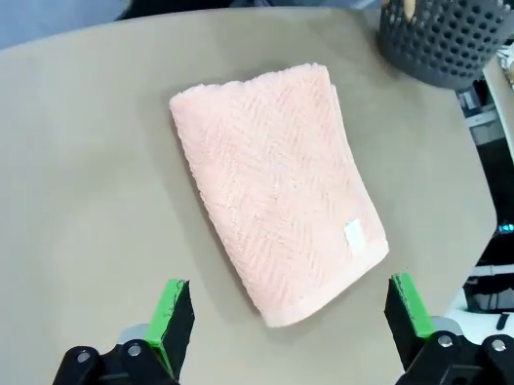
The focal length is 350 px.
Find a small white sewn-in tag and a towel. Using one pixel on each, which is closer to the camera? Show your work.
Small white sewn-in tag: at (353, 230), depth ≈ 39.2 cm
Towel: at (288, 203), depth ≈ 34.8 cm
Comparison: 34.8 < 39.2
Closer: towel
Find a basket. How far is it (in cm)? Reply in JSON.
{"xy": [461, 24], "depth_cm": 44.6}
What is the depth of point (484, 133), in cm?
176.2
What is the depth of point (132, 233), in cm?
29.9
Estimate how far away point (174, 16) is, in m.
0.37
